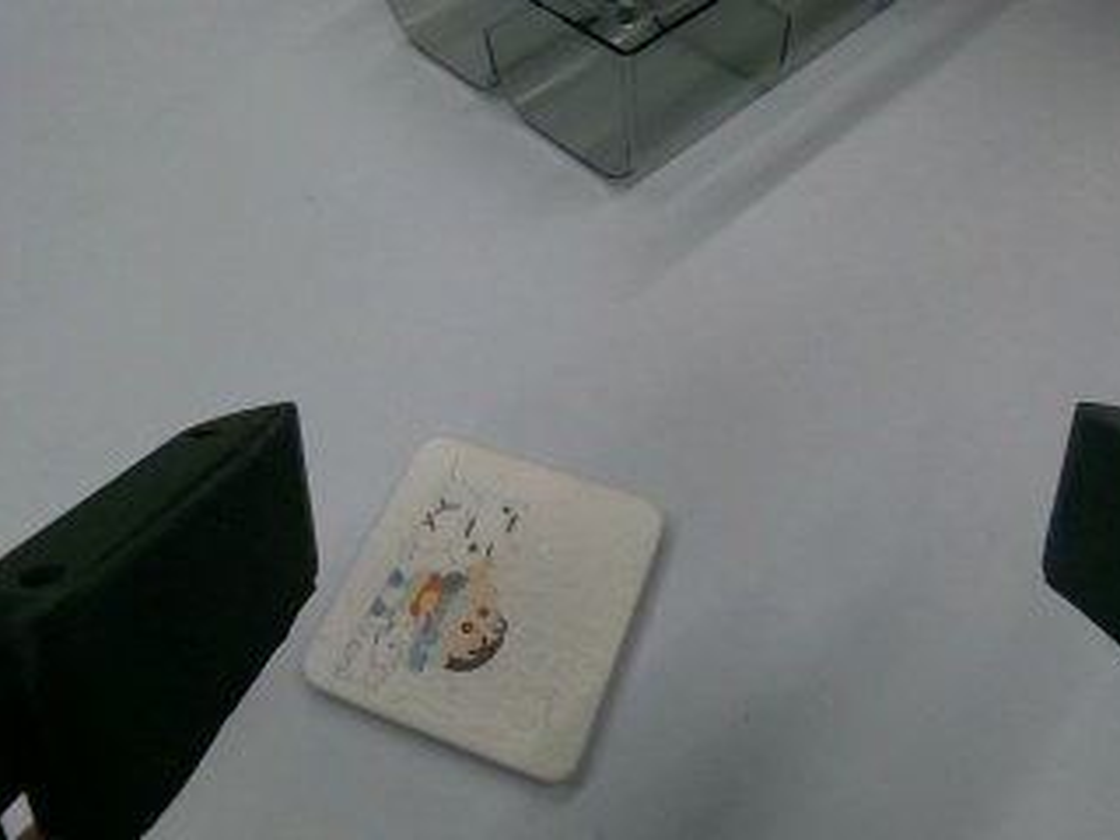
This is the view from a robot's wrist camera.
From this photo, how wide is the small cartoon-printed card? 2.2 inches
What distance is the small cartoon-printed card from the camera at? 5.8 inches
